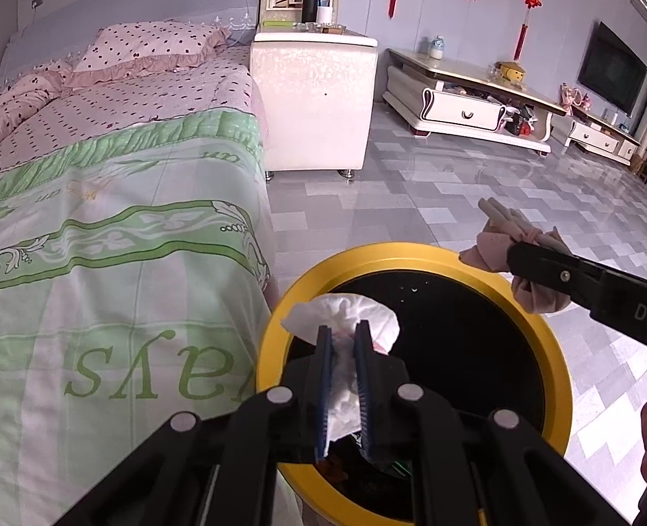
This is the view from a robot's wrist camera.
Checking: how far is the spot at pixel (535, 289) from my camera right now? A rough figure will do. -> Maybe 13 centimeters.
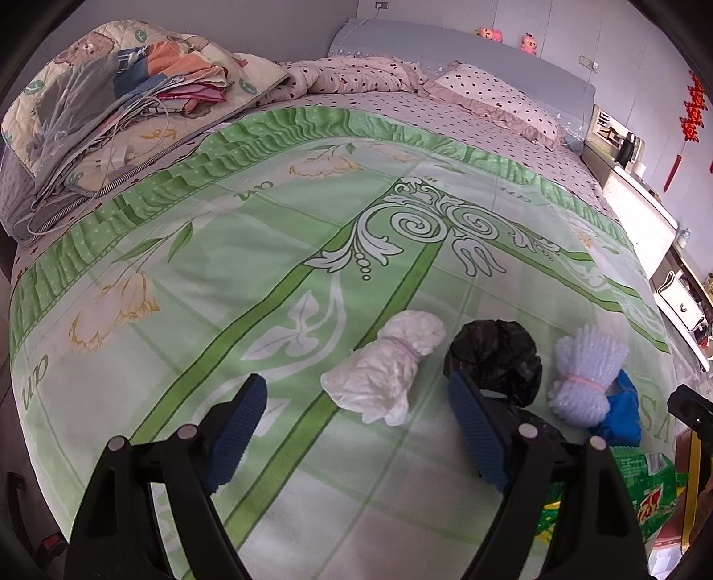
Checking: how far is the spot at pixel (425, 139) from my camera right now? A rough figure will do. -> Maybe 56 centimeters.
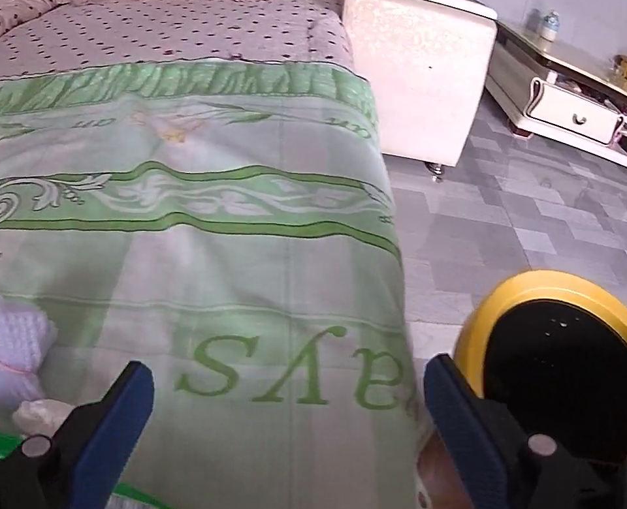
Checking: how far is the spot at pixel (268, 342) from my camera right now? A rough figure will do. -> Maybe 28 centimeters.
